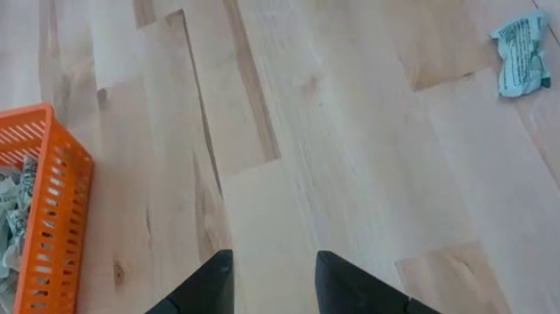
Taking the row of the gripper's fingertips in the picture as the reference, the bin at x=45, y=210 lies above it.
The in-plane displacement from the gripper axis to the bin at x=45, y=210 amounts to 5.2 inches to the left and 1.0 inches down.
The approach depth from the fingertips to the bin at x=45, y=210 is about 4.5 inches.
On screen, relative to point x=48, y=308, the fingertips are higher.
